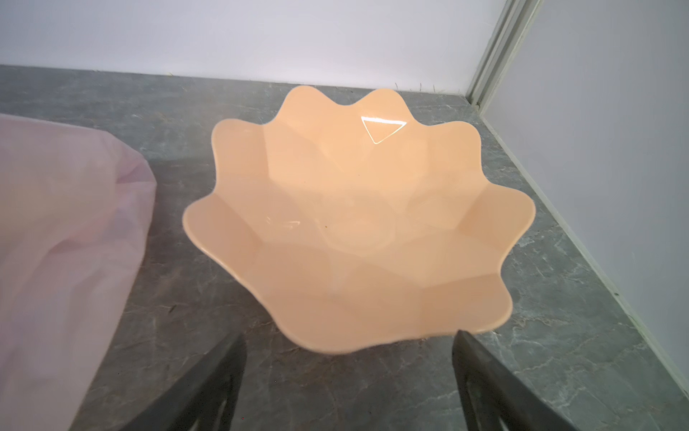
Question: Please report the distance between the fingertips and the tan wavy-edged plate at pixel 354,223. I need it in centimeters.
Answer: 13.4

